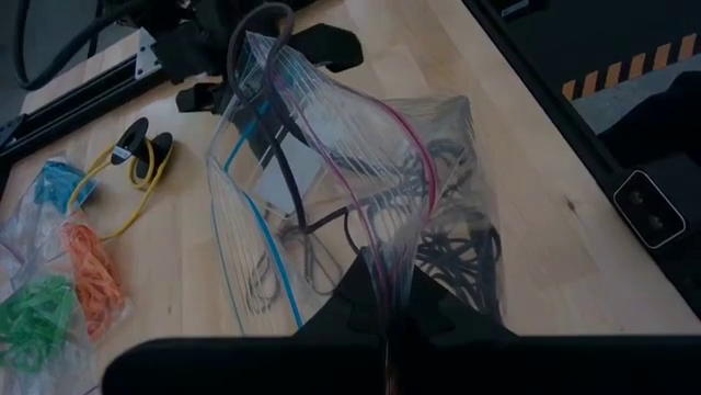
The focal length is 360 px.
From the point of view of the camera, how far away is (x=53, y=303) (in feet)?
1.128

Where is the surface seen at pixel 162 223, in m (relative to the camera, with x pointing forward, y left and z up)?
(0.400, 0.216, -0.025)

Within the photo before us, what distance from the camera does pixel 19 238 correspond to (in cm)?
47.0

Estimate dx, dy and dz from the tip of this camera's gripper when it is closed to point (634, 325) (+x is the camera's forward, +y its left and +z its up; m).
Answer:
(0.110, -0.166, -0.058)

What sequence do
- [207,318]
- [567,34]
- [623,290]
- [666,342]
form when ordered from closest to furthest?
[666,342]
[623,290]
[207,318]
[567,34]

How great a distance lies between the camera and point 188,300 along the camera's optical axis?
1.124ft

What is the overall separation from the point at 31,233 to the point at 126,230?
0.521 ft

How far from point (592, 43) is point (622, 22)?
10.4 centimetres

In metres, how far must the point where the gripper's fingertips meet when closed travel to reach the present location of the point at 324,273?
0.197

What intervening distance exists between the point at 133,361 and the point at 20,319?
0.450m

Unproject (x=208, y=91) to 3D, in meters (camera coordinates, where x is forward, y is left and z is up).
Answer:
(0.323, 0.132, 0.100)

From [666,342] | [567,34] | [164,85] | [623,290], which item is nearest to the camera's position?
[666,342]

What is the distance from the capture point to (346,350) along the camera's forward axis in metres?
0.035

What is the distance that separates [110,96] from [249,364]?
2.057 feet

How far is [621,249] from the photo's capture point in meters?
0.238

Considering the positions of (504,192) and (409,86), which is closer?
(504,192)

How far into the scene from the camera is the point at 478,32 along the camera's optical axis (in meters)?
0.359

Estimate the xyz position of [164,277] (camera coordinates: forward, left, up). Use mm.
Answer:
(366, 195, -79)

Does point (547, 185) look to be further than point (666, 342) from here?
Yes

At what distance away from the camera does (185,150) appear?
43.9 cm

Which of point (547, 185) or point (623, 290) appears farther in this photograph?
point (547, 185)

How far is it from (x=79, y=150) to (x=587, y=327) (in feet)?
2.144

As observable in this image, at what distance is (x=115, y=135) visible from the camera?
509 mm

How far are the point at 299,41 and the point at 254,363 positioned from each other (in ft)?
0.822

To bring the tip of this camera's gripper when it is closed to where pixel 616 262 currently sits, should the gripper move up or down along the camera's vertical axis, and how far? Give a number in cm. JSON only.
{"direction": "down", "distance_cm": 2.2}

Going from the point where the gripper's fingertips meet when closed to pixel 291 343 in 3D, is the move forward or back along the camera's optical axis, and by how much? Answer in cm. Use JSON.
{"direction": "back", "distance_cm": 7.4}

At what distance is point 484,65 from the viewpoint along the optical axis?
0.339m
